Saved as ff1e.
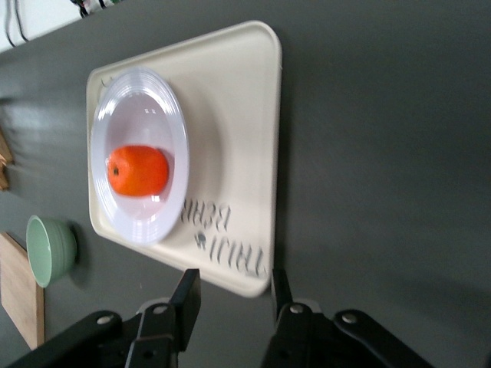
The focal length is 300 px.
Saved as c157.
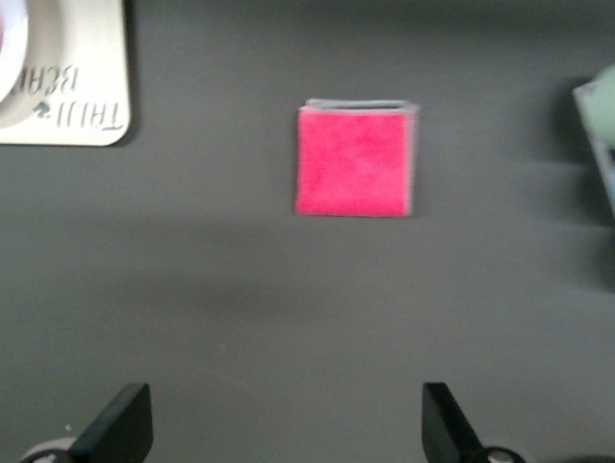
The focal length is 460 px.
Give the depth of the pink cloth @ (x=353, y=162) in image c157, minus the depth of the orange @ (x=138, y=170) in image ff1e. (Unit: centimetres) 14.7 centimetres
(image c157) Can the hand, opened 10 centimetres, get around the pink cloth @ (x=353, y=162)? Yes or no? no
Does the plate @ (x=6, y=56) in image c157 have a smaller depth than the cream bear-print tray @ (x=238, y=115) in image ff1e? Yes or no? no
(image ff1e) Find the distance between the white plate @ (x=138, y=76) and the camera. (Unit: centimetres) approx. 37.0 centimetres
